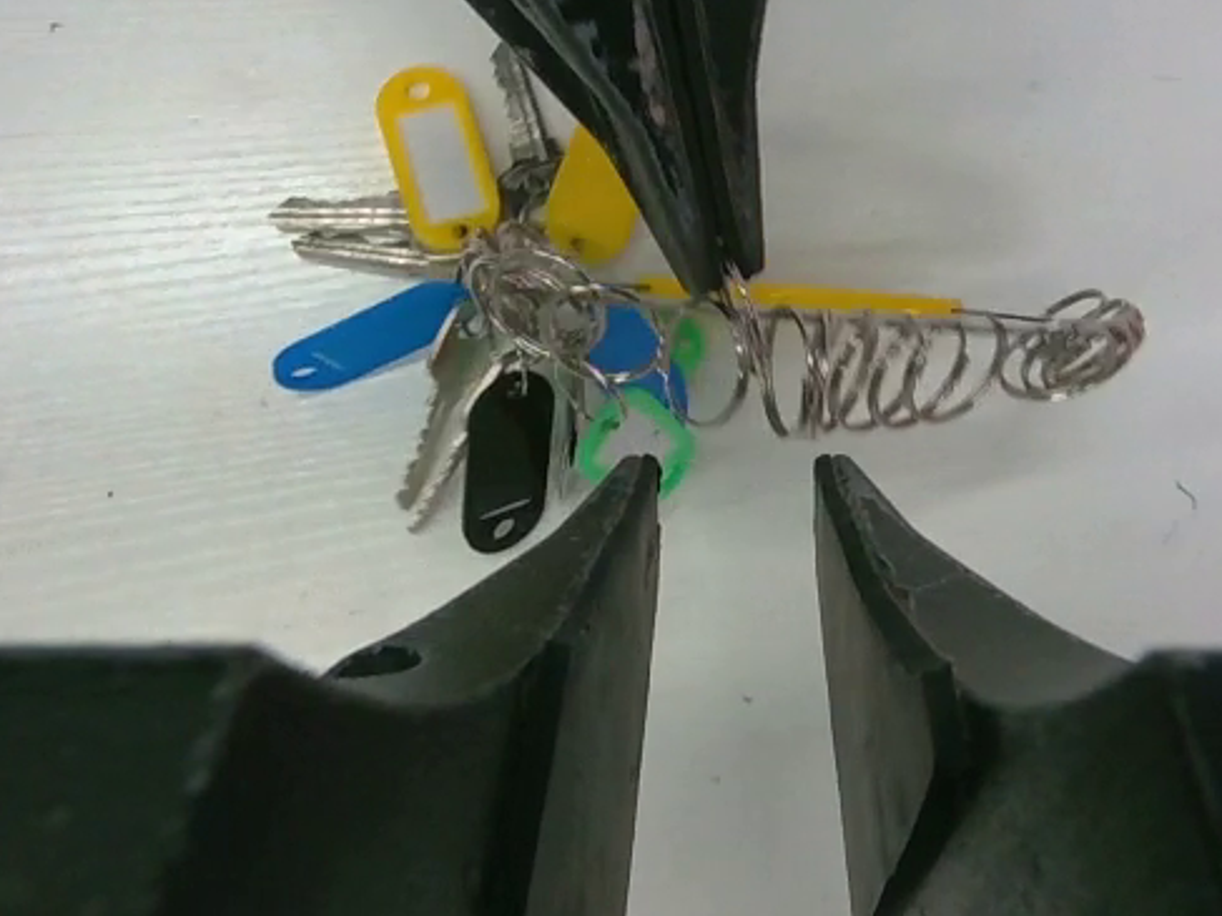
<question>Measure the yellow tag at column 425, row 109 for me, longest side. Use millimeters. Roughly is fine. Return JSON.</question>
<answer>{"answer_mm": 45}</answer>
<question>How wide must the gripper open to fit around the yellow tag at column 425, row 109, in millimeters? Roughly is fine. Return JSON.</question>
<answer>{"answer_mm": 22}</answer>
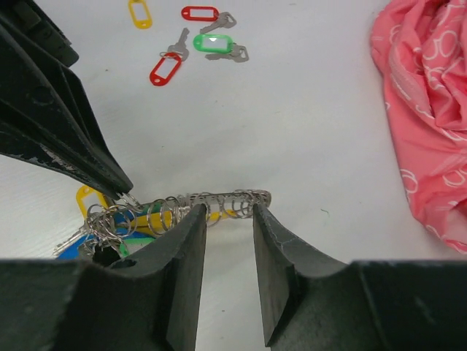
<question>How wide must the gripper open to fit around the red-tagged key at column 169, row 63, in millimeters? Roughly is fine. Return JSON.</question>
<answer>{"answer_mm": 24}</answer>
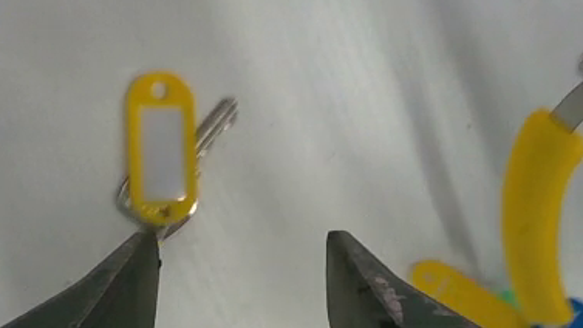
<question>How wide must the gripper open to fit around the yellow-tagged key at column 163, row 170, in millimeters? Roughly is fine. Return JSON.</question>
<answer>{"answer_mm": 22}</answer>
